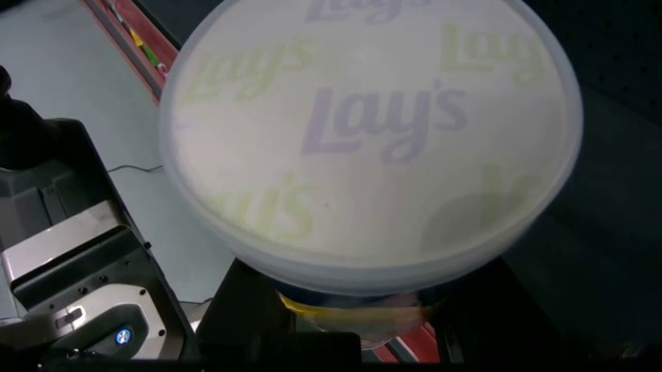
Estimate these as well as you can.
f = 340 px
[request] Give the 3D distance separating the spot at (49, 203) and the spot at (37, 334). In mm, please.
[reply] 179
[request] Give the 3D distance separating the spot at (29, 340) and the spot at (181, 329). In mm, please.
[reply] 181
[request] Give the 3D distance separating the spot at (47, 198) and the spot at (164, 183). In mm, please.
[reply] 931
